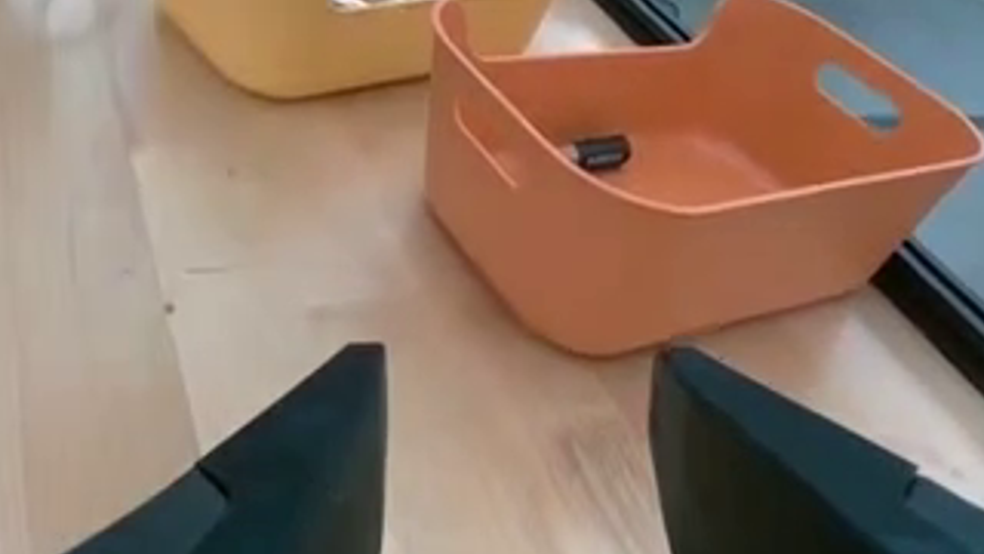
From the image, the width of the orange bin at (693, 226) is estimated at twenty centimetres.
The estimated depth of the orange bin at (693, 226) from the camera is thirty-two centimetres.
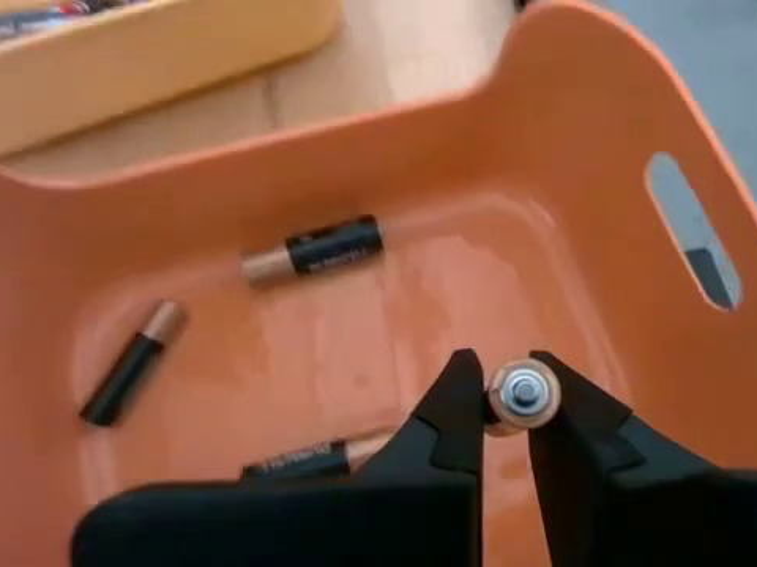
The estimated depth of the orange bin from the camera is nineteen centimetres.
